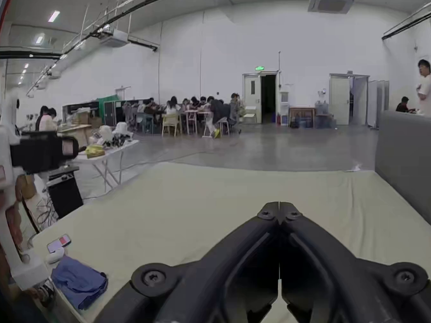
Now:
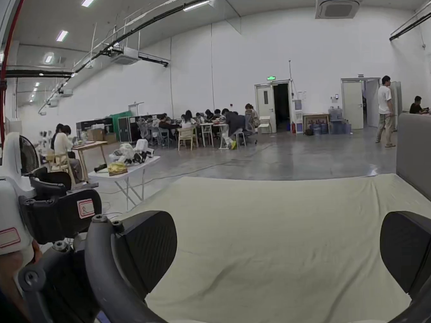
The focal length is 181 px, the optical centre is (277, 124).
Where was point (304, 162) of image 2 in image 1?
[286, 154]
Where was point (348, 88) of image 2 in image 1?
[336, 83]
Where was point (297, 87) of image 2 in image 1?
[285, 79]
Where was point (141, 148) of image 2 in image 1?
[120, 132]
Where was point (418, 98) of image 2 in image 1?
[405, 98]
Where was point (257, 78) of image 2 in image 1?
[245, 68]
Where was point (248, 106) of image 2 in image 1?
[234, 95]
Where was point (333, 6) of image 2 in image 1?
[326, 0]
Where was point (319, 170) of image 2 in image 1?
[301, 163]
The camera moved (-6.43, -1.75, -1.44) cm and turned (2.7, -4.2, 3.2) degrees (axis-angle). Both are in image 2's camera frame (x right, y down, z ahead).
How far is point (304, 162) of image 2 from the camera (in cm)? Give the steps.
In image 1: (286, 154)
Lens distortion: small
With the camera's turn undone = (286, 154) rotated by (-2.7, 4.2, -3.2) degrees = (301, 162)
Disparity in x = 301 - 304 = -3 px, too small to triangulate
Depth ≈ 353.9 cm
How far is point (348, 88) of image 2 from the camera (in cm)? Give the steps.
In image 1: (336, 83)
Lens distortion: too large to triangulate
Depth ≈ 674.7 cm
